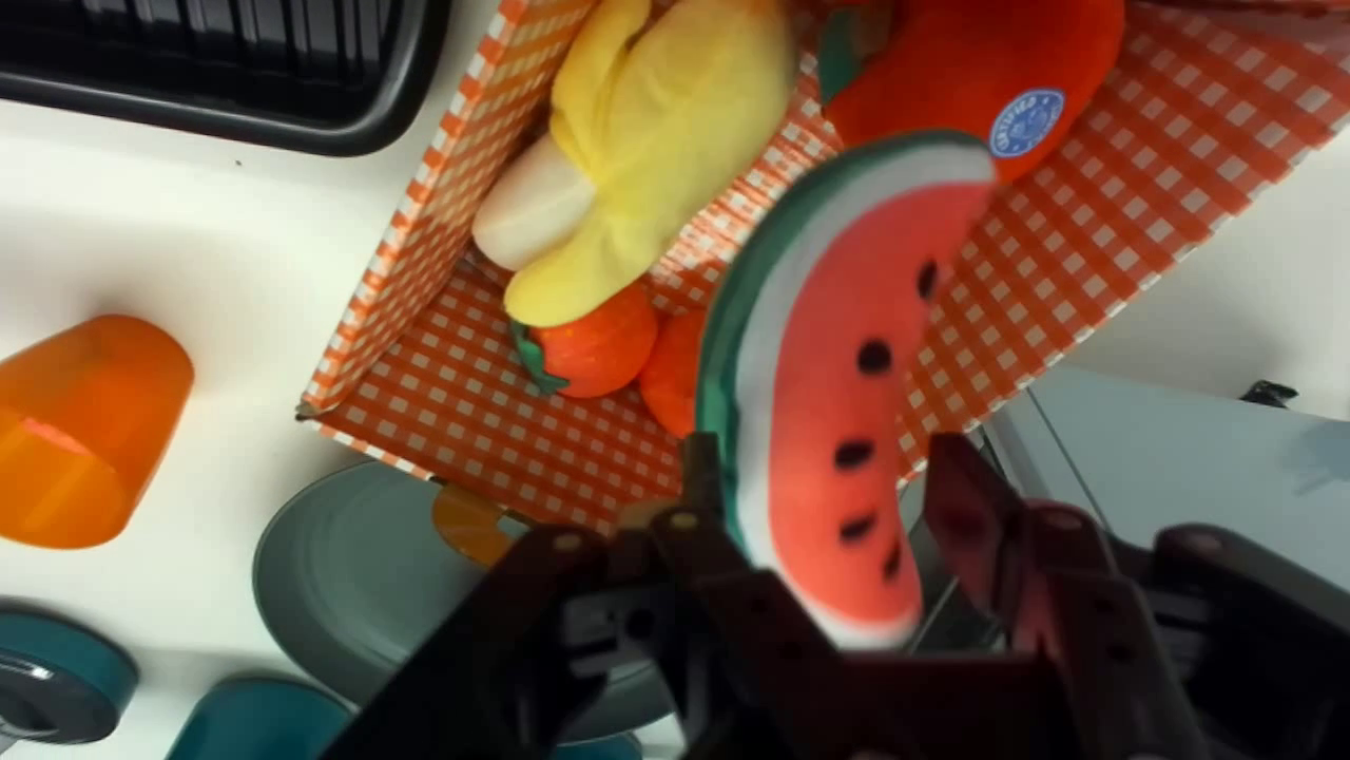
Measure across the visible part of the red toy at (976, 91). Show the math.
Physical size ≈ 6.7 cm
Edge pixels: (840, 91), (1096, 91)
Apparent size = 1096 − 840 = 256 px
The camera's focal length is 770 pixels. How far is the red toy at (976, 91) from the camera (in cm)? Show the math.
Distance = focal length × physical size / apparent size = 770 × 6.7 / 256 = 20.2 cm
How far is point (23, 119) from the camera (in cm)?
29.1
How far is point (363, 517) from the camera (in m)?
0.412
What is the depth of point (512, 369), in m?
0.302
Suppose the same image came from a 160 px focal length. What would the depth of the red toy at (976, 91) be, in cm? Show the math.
Distance = focal length × physical size / apparent size = 160 × 6.7 / 256 = 4.2 cm
